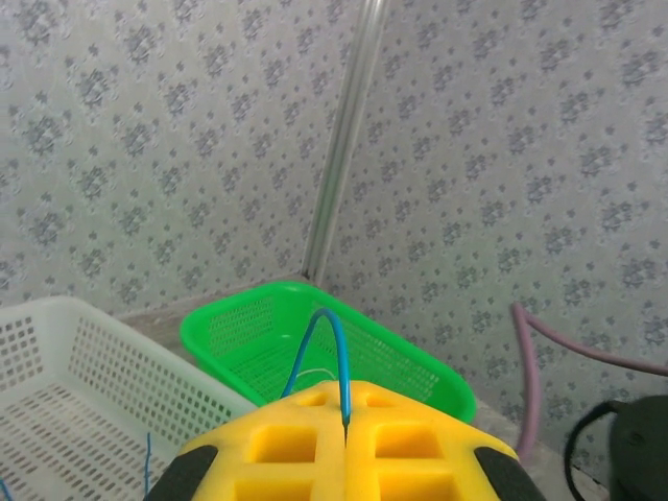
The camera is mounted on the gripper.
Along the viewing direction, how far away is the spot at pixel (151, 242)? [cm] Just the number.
68.9

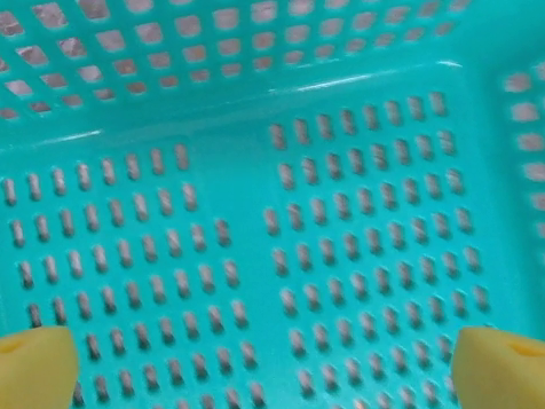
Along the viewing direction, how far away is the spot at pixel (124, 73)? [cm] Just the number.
16.6

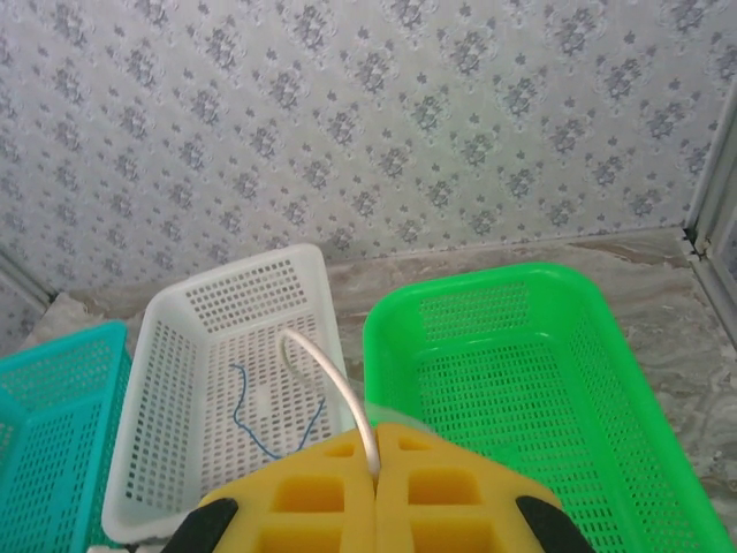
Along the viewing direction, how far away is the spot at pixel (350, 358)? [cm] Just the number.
62.5

